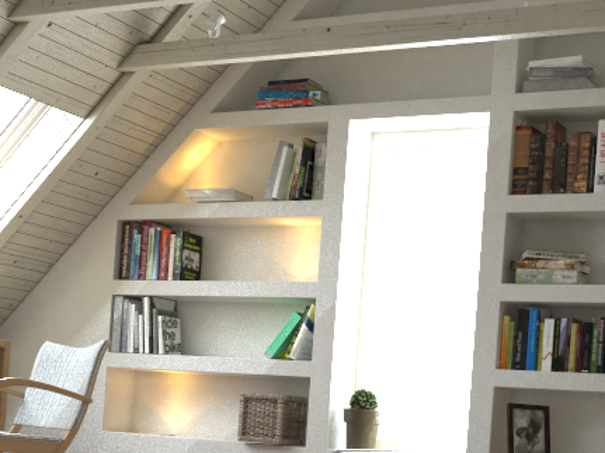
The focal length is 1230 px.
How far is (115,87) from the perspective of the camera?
5.07m

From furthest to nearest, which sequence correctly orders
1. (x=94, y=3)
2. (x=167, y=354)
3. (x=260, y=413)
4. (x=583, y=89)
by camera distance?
(x=167, y=354) → (x=260, y=413) → (x=583, y=89) → (x=94, y=3)

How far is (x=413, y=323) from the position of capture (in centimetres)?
517

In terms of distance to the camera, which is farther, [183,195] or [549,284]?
[183,195]

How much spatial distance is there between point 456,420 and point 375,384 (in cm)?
37

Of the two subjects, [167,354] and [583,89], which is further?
[167,354]

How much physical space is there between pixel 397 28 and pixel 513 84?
1.92 feet

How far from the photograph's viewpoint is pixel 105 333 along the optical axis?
217 inches

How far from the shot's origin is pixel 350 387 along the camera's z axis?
5.05 meters

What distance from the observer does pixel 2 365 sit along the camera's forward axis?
202 inches

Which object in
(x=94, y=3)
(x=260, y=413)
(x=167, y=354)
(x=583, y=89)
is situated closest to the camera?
(x=94, y=3)

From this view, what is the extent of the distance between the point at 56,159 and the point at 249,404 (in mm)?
1259

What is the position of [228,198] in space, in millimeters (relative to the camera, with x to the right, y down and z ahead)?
(-310, -110, 5287)

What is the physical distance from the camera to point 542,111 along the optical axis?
471cm

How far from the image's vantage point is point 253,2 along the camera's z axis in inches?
205

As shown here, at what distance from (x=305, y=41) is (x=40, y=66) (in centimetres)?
99

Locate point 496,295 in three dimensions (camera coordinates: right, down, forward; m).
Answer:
(0.73, 0.26, 4.63)

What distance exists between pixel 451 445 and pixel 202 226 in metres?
1.54

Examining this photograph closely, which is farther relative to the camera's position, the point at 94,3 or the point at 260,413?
the point at 260,413

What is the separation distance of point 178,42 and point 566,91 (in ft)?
4.82

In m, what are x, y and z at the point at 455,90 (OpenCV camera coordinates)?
(0.62, -0.54, 5.09)

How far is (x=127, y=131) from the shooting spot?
17.5 feet

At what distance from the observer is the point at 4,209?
17.2ft
